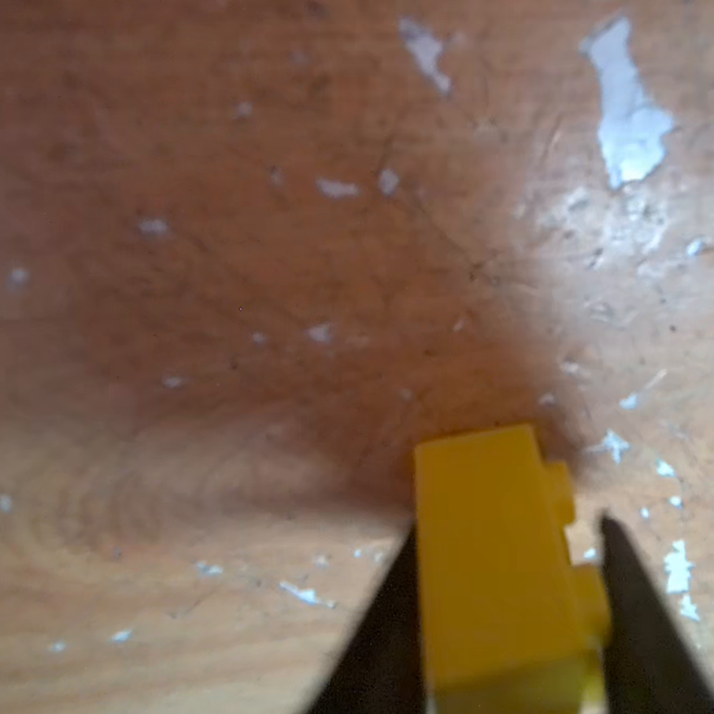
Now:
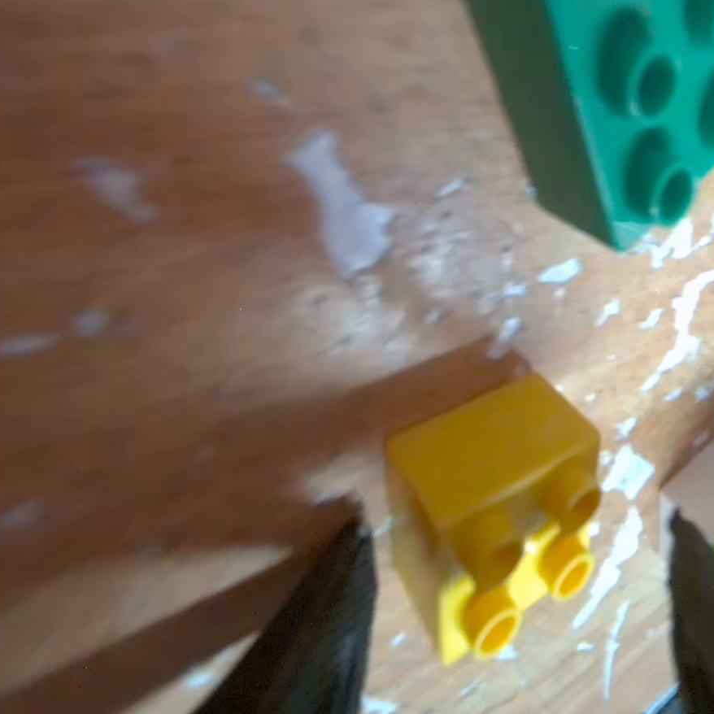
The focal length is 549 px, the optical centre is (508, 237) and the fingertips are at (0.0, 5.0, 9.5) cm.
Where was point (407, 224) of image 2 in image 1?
[687, 138]
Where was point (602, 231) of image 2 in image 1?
out of view
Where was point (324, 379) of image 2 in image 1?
[568, 288]
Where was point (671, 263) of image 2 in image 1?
out of view
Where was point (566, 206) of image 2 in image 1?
out of view
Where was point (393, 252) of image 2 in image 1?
[666, 167]
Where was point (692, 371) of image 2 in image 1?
out of view
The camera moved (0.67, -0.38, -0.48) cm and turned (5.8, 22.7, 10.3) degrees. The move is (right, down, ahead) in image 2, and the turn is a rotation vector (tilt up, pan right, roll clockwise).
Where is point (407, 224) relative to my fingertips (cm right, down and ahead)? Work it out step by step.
Same point in image 1: (687, 138)
Lens distortion: small
Corrected for the turn = (687, 138) rotated by (-5.8, -22.7, -10.3) degrees = (449, 188)
Parallax in x = 449 − 407 = 42 px
Pixels from centre = 449 − 508 = -59 px
Depth = (focal length × move right − pixels from centre × move ahead) / parallax = (549 × 0.67 − (-59) × (-0.48)) / 42 = (367.83 − 28.32) / 42 = 339.51 / 42 = 8.1 cm
Right of the camera = (x − centre x) × depth / focal length = (407 − 508) × 8.1 / 549 = -1.5 cm
Down from the camera = (y − centre y) × depth / focal length = (224 − 237) × 8.1 / 549 = -0.2 cm
Offset = (right, down, depth) − fingertips = (-1.5, -0.2, 8.1) − (0.0, 5.0, 9.5) = (-1.5, -5.2, -1.4) cm
Between the fingers? no
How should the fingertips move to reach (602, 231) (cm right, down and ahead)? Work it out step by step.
Same point in image 1: out of view, so can't triangulate
Depth by eye ≈ 8.0 cm
Right of the camera = (x − centre x) × depth / focal length = (602 − 508) × 8.0 / 549 = 1.4 cm
Down from the camera = (y − centre y) × depth / focal length = (231 − 237) × 8.0 / 549 = -0.1 cm
Offset = (right, down, depth) − fingertips = (1.4, -0.1, 8.0) − (0.0, 5.0, 9.5) = (1.4, -5.1, -1.5) cm
Between the fingers? no
